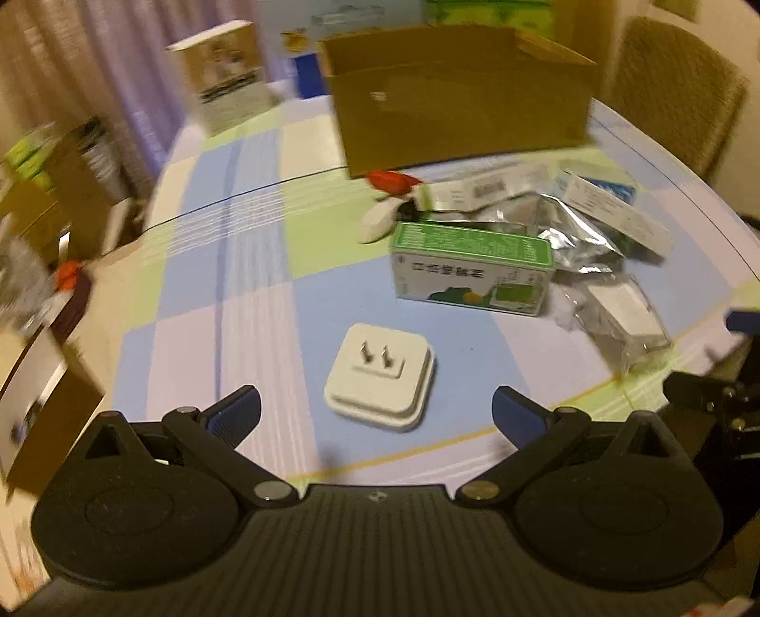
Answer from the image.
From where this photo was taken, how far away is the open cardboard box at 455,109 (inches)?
13.6 in.
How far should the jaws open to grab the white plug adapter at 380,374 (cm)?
The white plug adapter at 380,374: about 6.5 cm.
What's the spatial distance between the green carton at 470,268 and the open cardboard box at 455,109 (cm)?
21.9 cm
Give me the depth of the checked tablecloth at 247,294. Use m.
Estimated at 0.309 m.
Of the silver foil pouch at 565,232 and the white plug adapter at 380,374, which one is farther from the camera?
Probably the silver foil pouch.
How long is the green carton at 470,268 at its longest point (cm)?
It's about 11.5 cm long.
